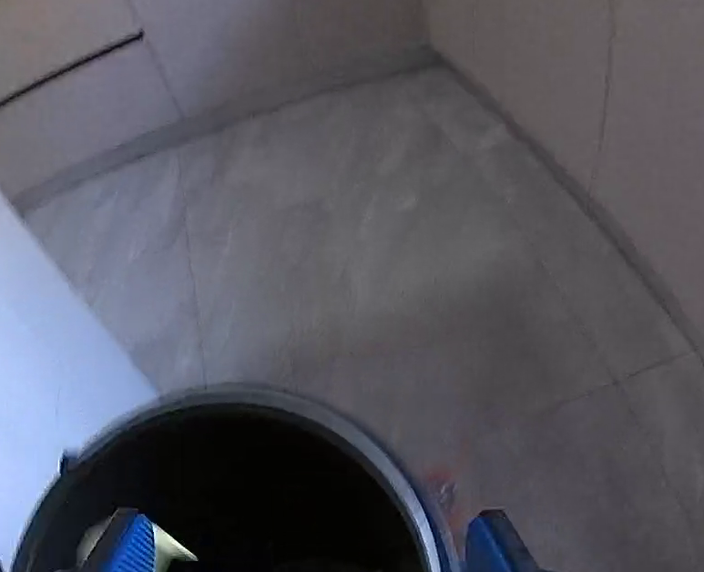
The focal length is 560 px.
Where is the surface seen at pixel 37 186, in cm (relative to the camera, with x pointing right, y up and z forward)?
(-104.1, 37.2, 165.3)

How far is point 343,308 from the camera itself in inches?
46.02

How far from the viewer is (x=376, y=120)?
1.628 metres

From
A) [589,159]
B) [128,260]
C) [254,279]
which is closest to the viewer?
[589,159]

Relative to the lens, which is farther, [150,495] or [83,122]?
[83,122]

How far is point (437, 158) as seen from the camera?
1.460 meters

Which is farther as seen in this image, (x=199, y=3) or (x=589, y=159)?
(x=199, y=3)

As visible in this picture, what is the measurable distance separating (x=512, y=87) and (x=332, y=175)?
530 mm

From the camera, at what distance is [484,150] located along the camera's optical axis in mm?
1454

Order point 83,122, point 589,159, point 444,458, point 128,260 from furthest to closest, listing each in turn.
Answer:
point 83,122, point 128,260, point 589,159, point 444,458

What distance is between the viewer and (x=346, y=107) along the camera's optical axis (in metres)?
1.705

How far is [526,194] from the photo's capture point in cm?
131.9

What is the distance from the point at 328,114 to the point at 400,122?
0.787 ft

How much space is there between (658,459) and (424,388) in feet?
1.490

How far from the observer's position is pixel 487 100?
152.0 centimetres

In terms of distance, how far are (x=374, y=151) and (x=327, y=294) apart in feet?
1.703

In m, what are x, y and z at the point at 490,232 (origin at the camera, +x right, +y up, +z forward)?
(0.316, 0.127, 1.251)

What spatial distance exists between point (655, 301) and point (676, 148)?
36.7 centimetres

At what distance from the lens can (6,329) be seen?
1.687ft

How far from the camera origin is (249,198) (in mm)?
1476

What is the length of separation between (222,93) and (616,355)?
1.354 metres

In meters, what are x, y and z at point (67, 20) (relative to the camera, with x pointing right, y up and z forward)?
(-0.775, 0.792, 1.316)
